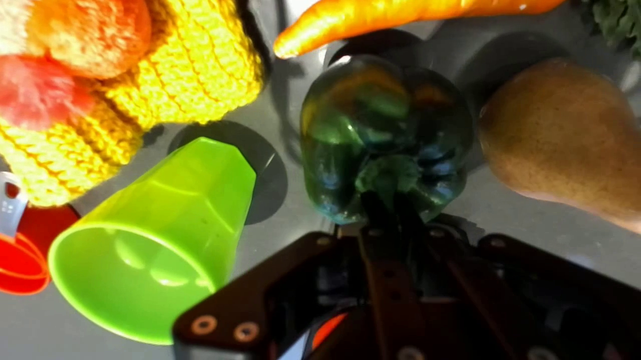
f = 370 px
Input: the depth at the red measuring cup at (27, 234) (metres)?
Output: From the viewpoint of this photo, the red measuring cup at (27, 234) is 0.274 m away.
